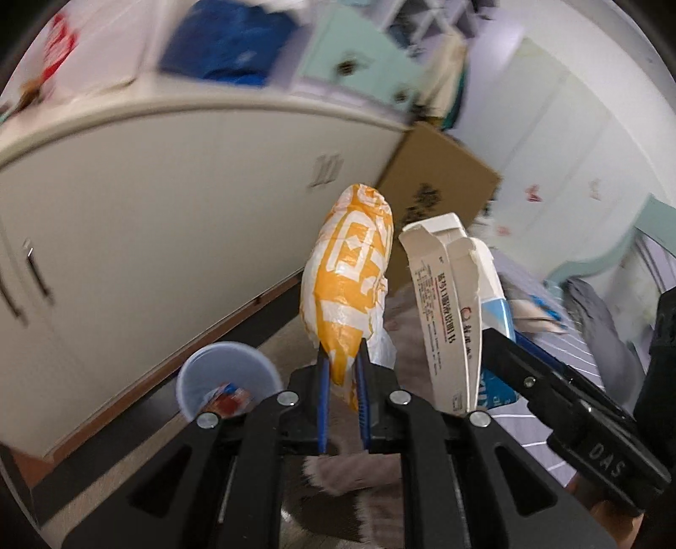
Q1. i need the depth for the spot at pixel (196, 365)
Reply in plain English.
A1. From the viewpoint of this photo, the spot at pixel (196, 365) is 21.3 inches away.

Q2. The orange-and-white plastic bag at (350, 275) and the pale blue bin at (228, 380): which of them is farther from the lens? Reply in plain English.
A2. Measured from the camera, the farther of the orange-and-white plastic bag at (350, 275) and the pale blue bin at (228, 380) is the pale blue bin.

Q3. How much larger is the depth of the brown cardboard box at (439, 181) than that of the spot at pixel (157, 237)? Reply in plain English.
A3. Measured from the camera, the brown cardboard box at (439, 181) sits behind the spot at pixel (157, 237) by 24.2 inches.

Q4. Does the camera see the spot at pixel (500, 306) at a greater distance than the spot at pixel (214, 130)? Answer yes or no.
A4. No.

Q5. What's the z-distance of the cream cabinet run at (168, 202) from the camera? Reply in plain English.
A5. In camera coordinates, the cream cabinet run at (168, 202) has a depth of 14.0 inches.

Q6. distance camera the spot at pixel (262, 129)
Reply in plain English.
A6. The range from the camera to the spot at pixel (262, 129) is 16.4 inches.

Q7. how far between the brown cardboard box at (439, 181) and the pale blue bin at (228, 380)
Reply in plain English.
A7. The brown cardboard box at (439, 181) and the pale blue bin at (228, 380) sit about 43.1 inches from each other.

